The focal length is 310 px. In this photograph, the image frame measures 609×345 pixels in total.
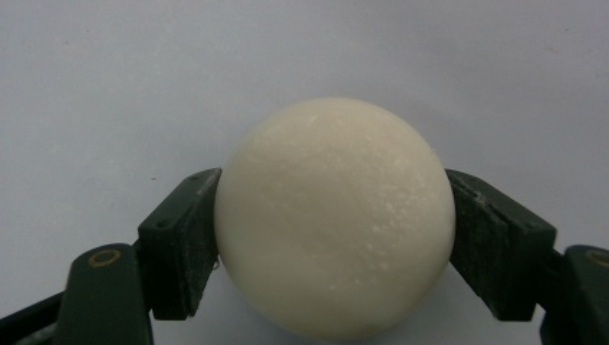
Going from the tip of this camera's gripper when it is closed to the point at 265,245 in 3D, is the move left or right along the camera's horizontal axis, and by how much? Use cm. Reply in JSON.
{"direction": "left", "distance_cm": 1.8}

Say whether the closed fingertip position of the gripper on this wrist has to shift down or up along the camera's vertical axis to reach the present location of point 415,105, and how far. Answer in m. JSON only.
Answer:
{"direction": "up", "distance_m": 0.030}

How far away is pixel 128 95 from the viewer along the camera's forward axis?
118mm

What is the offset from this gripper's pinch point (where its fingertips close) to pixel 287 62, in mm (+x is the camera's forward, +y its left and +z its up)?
(2, 15, 47)

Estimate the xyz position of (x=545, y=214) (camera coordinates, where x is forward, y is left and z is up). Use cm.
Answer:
(10.8, -8.4, -1.5)

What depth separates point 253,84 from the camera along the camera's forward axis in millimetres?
115

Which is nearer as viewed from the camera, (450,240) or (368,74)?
(450,240)

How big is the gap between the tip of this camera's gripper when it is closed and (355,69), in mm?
45

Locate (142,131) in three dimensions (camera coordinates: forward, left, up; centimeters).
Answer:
(11.7, 6.1, 1.5)

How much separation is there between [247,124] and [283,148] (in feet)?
0.14

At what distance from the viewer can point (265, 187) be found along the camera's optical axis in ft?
0.25

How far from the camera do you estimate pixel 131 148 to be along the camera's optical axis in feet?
0.38

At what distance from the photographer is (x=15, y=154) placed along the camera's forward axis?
120 mm

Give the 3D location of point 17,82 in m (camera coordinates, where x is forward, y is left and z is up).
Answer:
(0.121, 0.111, 0.035)

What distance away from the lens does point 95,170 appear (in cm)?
11.8

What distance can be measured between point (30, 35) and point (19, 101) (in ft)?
0.09

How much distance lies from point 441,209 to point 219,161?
0.08 metres

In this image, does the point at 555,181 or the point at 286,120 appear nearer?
the point at 286,120

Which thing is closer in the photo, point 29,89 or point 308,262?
point 308,262

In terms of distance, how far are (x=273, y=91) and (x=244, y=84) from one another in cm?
1.1

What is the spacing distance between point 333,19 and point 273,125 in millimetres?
58

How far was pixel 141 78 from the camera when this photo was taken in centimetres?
11.8

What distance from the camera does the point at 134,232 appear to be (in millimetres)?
116

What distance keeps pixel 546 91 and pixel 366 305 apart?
98 millimetres

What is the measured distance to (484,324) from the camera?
0.11 metres
